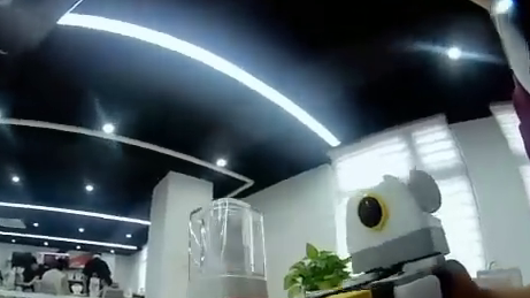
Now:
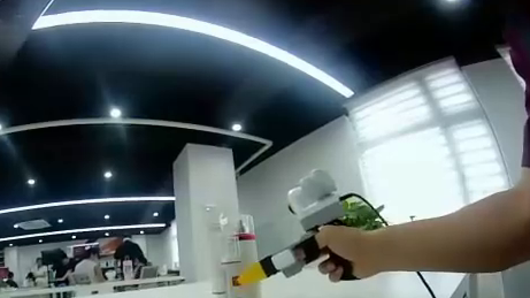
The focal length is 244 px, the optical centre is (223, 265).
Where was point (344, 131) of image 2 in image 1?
[324, 179]
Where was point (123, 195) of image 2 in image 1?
[101, 210]
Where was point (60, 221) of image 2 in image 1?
[35, 225]
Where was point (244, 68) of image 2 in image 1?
[239, 105]
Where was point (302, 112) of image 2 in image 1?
[286, 155]
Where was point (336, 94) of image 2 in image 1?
[322, 142]
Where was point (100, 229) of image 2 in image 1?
[73, 241]
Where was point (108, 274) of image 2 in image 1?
[74, 288]
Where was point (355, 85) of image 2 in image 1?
[343, 135]
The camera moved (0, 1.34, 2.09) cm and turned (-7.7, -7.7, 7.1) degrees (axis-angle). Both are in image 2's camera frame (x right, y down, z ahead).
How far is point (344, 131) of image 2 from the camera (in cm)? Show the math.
Match in image 1: (324, 179)
Lens distortion: too large to triangulate
Depth by eye ≈ 227.2 cm
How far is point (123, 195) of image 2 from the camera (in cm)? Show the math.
Match in image 1: (101, 210)
Lens distortion: too large to triangulate
Depth by eye ≈ 427.9 cm
